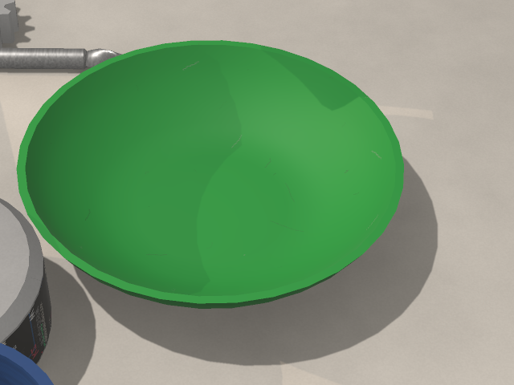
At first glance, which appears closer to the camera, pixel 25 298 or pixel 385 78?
pixel 25 298

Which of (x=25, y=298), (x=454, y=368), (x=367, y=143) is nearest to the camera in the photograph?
(x=25, y=298)

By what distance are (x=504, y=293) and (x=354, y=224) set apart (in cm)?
5.9

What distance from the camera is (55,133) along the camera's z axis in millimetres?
403

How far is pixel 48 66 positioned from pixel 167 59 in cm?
6.2

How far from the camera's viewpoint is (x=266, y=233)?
39.6 centimetres

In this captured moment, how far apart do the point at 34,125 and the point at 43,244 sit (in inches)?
1.73

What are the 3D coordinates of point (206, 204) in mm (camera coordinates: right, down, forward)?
(-19, 4, 406)

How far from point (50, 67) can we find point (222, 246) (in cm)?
12.9

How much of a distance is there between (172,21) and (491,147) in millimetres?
158

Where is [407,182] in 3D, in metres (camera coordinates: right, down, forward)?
(0.059, -0.004, 0.424)

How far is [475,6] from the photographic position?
0.513 m

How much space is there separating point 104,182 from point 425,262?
124 mm

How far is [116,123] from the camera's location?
0.424 m

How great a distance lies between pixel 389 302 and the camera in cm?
38.0

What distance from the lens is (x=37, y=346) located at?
34.6 cm

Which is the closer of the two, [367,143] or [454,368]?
[454,368]

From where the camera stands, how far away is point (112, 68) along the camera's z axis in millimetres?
424

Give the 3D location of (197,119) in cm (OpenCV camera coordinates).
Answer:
(-2.4, -2.9, 43.5)

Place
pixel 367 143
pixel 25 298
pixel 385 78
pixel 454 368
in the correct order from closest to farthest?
1. pixel 25 298
2. pixel 454 368
3. pixel 367 143
4. pixel 385 78

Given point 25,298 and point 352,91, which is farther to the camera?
point 352,91

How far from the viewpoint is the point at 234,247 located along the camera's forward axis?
391 mm

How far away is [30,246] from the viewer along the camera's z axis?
34.7cm
